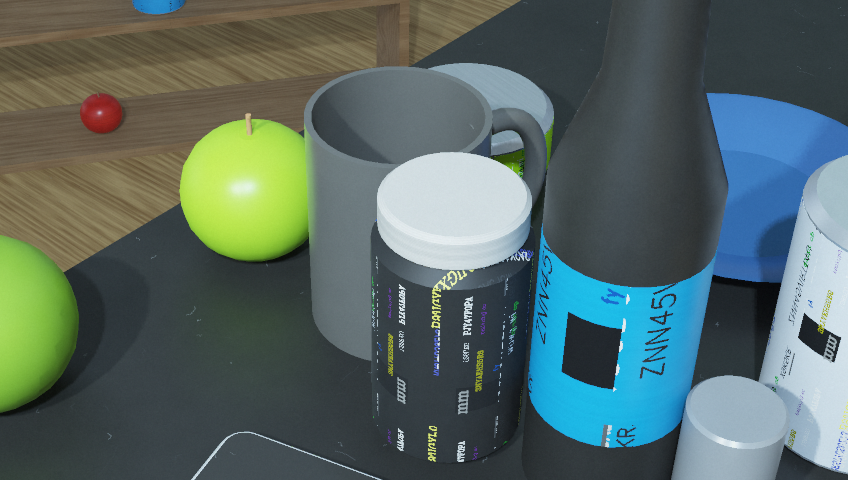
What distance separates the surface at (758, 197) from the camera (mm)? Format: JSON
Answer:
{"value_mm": 670}
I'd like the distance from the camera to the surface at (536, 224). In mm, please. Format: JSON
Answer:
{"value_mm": 656}
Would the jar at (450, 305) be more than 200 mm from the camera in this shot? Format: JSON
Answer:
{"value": true}
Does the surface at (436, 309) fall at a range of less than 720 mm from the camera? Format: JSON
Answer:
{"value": true}
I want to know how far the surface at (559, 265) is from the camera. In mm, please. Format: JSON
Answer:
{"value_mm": 451}
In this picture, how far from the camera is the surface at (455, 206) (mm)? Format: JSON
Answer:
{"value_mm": 475}
